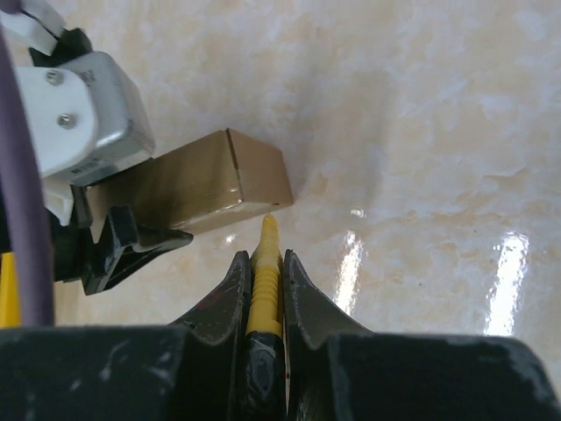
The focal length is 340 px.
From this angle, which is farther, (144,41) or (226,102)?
(144,41)

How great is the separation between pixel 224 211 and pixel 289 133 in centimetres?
11.1

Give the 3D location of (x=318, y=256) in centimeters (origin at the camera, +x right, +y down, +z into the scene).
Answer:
(3.3, 3.7, 29.5)

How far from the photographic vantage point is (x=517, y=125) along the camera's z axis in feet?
0.785

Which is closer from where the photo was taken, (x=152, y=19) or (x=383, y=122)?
(x=383, y=122)

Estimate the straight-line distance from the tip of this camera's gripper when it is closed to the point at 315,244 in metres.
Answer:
0.151

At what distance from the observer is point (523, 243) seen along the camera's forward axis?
0.780 ft

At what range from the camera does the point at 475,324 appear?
0.249 m

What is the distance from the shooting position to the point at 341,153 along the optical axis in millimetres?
287

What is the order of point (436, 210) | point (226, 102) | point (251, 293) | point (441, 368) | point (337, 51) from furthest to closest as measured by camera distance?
point (226, 102) → point (337, 51) → point (436, 210) → point (251, 293) → point (441, 368)

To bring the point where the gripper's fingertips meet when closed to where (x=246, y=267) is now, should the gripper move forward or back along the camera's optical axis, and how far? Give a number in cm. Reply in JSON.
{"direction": "back", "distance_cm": 2.6}

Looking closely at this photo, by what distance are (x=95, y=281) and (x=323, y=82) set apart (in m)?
0.231

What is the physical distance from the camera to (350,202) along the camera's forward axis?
11.21 inches

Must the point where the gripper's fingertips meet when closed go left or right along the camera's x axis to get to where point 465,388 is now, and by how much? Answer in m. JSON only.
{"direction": "right", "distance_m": 0.020}

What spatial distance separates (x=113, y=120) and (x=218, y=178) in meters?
0.095

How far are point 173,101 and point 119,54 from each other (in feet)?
0.325

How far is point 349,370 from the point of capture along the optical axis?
0.104ft

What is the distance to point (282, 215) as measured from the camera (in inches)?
12.12

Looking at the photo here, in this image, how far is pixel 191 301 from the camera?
0.346 meters

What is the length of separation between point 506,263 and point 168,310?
1.007 feet

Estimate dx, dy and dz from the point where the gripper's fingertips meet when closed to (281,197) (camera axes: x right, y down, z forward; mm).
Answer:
(5, -33, 132)

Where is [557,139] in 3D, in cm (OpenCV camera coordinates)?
(18.8, -5.0, 23.0)

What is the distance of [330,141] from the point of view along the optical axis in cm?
29.1

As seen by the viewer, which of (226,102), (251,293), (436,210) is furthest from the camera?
(226,102)

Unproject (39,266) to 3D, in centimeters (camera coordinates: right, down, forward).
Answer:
(-6.4, 1.4, 9.1)

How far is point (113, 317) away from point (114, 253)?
249 mm
